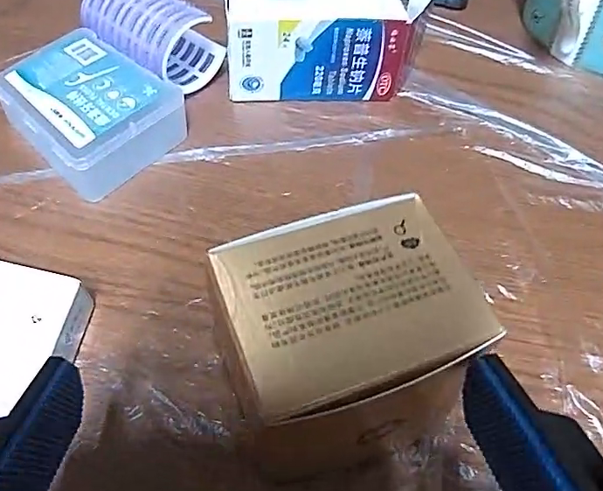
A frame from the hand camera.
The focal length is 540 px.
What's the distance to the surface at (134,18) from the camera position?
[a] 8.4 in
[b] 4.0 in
[a] 8.4 in
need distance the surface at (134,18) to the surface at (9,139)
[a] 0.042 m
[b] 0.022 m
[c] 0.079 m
[c] 0.079 m
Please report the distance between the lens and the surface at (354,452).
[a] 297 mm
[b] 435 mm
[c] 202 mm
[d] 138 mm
[d] 138 mm
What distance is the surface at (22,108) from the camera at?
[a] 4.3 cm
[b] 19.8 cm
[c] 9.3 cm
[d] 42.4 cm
[b] 19.8 cm
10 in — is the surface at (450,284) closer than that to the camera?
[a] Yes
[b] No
[a] Yes
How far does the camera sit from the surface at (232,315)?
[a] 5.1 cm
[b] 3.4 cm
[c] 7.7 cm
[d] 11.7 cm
[d] 11.7 cm
